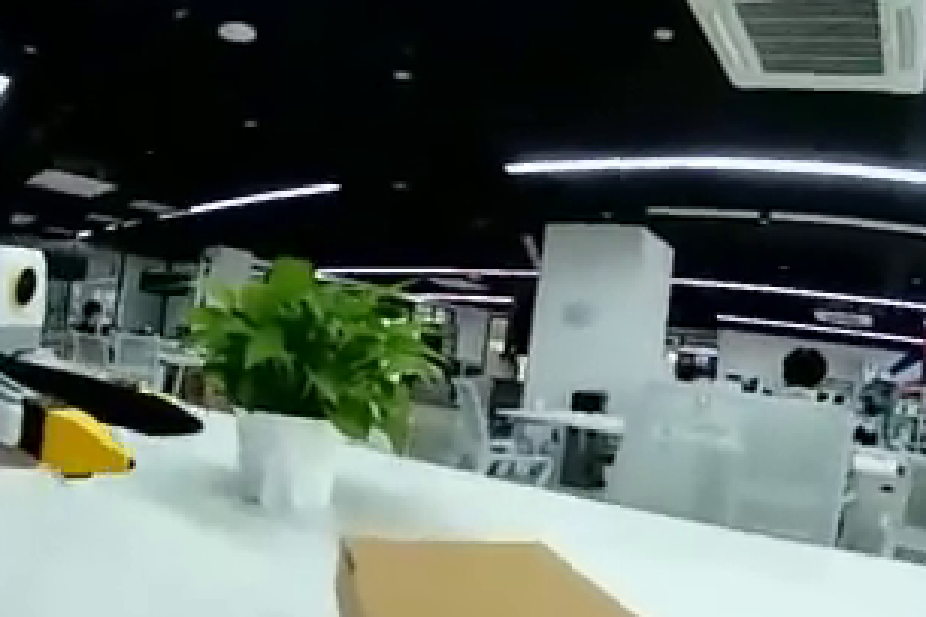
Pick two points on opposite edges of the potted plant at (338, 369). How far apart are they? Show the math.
Physical size ≈ 27.4 cm
Endpoints: (233, 406), (424, 340)
Size in the image = √((424 - 233)² + (406 - 340)²) = 202 px
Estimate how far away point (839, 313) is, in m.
4.760
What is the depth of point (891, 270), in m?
4.596
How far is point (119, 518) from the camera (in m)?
0.651
